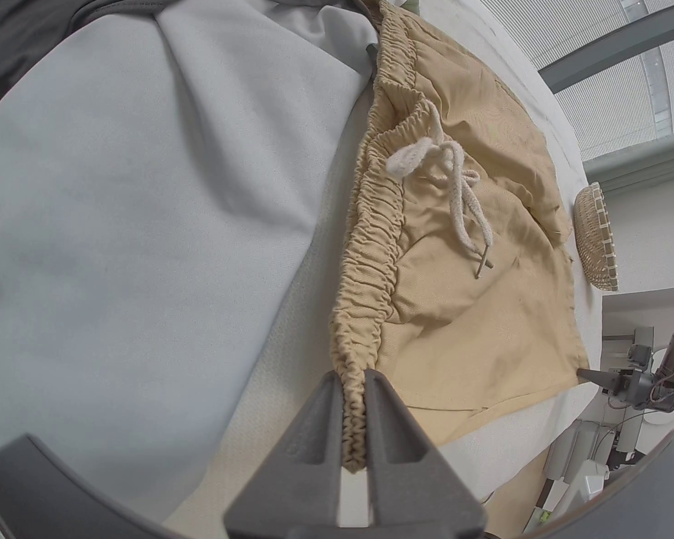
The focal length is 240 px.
depth of the point at x=257, y=224 (m):
0.101
depth of the point at x=176, y=132 (m):
0.076
depth of the point at x=337, y=386 (m):
0.079
depth of the point at x=256, y=388 (m):
0.102
depth of the point at x=184, y=293 (m):
0.078
depth of the point at x=237, y=143 (m):
0.089
camera depth of the point at x=197, y=369 (m):
0.074
